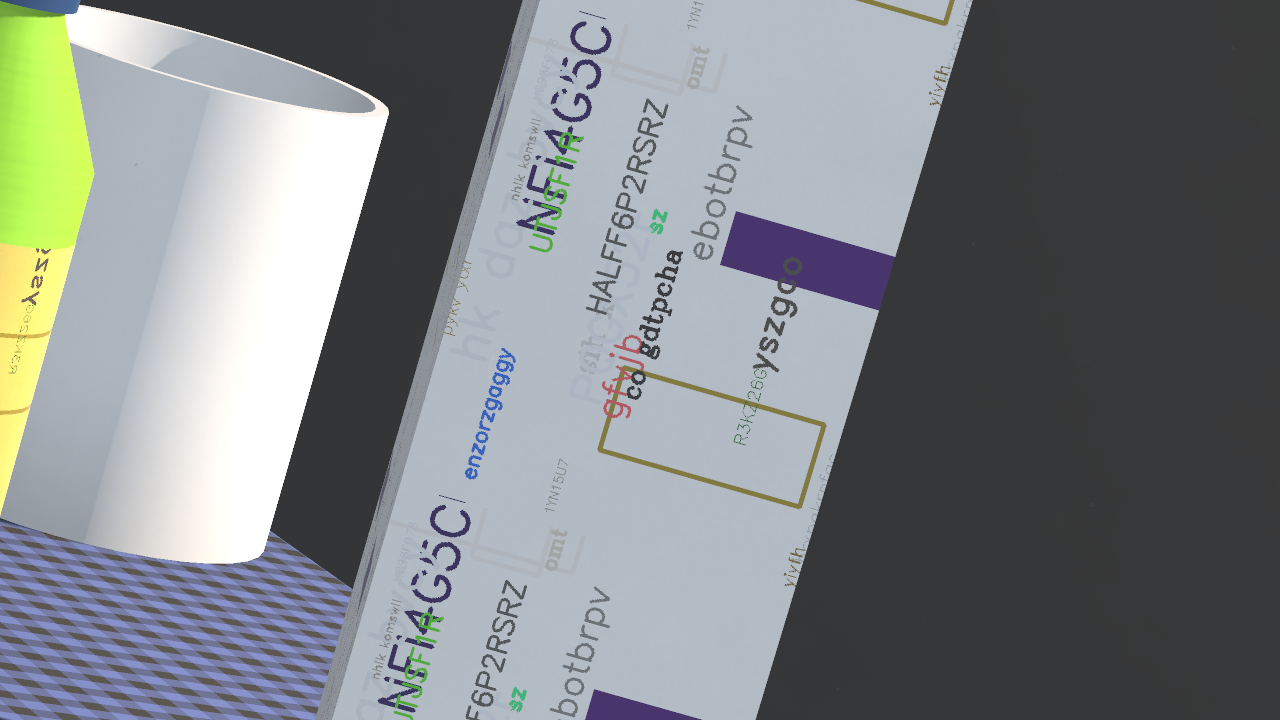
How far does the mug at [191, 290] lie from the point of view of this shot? 117.3 cm
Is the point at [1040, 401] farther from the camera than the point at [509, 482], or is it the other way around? the point at [1040, 401]
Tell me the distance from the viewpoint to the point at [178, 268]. 117.2 cm
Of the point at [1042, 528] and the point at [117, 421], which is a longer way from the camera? the point at [1042, 528]
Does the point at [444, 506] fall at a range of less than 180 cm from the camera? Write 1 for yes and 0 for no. 1
